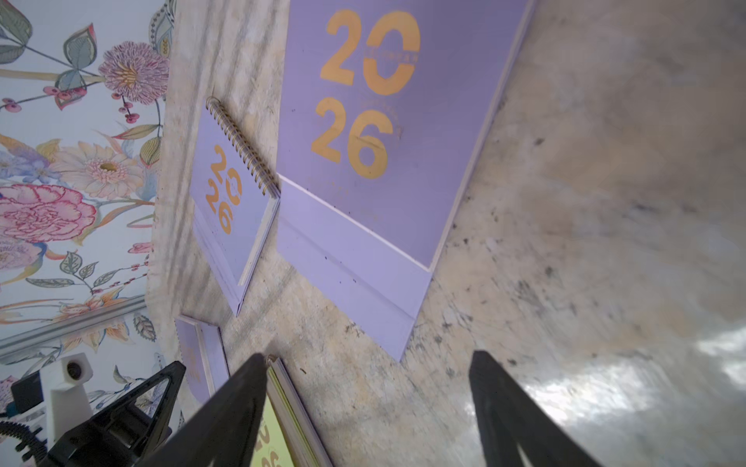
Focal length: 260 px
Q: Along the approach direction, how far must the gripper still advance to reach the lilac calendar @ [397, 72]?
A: Roughly 3.6 inches ahead of the tips.
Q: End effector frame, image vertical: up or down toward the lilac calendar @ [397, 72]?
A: It has to go up to point at the lilac calendar @ [397, 72].
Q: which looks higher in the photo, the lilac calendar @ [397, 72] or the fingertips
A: In the photo, the lilac calendar @ [397, 72] appears higher than the fingertips.
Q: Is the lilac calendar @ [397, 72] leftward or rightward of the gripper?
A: Right for the lilac calendar @ [397, 72].
